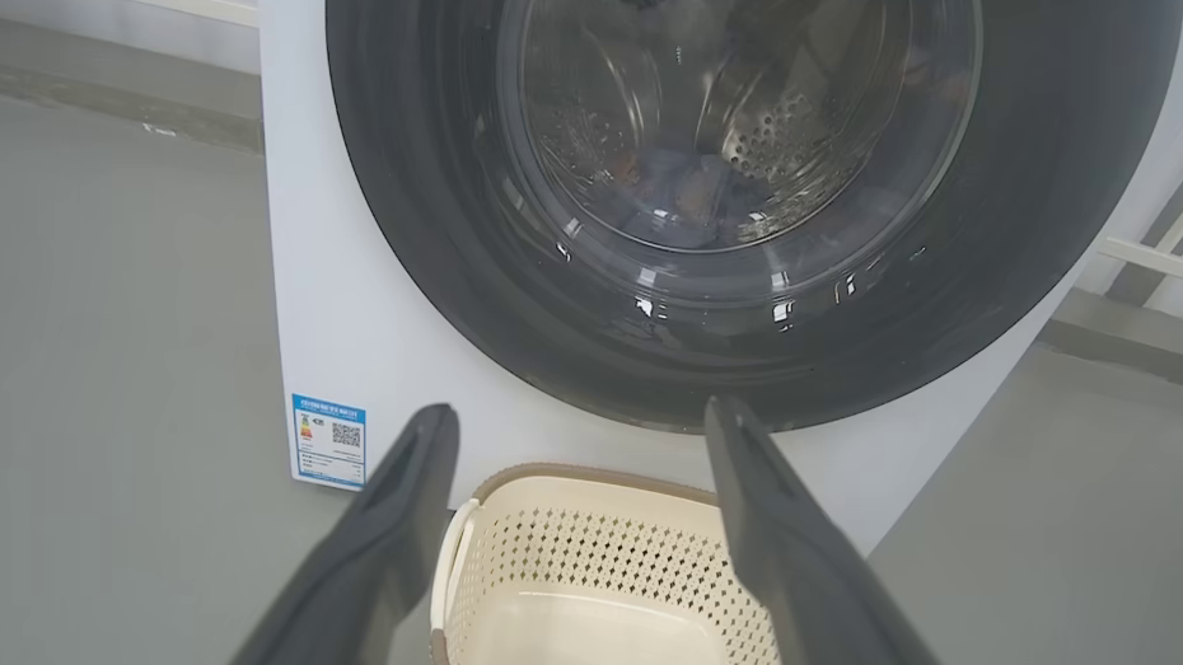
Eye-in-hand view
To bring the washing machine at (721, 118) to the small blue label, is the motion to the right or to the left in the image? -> left
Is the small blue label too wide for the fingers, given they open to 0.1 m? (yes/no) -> no
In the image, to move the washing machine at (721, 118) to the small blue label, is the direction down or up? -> down
